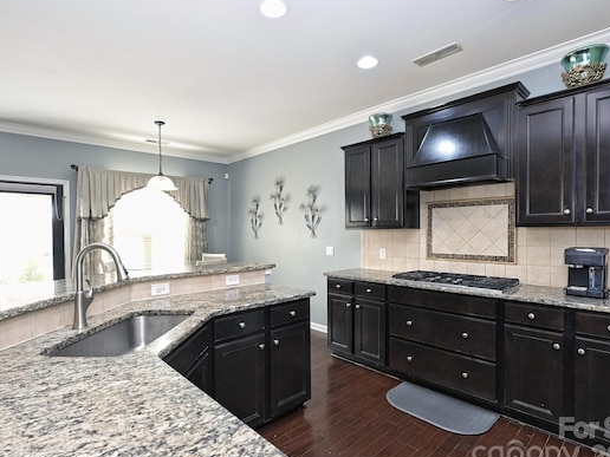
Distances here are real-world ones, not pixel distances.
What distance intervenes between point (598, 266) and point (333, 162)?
2.97 meters

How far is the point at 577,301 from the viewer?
221cm

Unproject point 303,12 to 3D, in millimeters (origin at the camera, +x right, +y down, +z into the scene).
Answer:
(-12, -1398, 2240)

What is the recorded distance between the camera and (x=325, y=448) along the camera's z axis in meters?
2.20

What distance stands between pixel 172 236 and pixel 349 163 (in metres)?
3.40

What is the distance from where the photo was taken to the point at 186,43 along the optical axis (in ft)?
8.46

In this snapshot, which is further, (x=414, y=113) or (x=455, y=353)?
(x=414, y=113)

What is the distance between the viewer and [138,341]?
2.07m

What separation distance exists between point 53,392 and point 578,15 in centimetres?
348

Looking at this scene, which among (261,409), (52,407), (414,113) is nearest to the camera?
(52,407)

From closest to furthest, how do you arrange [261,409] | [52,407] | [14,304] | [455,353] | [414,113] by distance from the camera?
[52,407] < [14,304] < [261,409] < [455,353] < [414,113]

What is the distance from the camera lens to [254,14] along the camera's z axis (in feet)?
7.41

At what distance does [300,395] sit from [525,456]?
4.85 ft

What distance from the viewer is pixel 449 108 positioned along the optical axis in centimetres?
301

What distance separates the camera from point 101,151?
5121 mm

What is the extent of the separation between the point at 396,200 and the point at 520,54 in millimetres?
1542

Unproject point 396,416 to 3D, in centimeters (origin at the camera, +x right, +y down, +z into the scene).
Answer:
(69, 142, 255)

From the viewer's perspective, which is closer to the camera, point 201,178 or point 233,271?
point 233,271

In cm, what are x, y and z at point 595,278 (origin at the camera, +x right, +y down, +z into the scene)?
(197, 34, 233)

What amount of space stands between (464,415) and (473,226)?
1630 mm

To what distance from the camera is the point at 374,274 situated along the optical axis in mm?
3587

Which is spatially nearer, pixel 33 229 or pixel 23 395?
pixel 23 395

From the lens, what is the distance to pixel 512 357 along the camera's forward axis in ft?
8.06
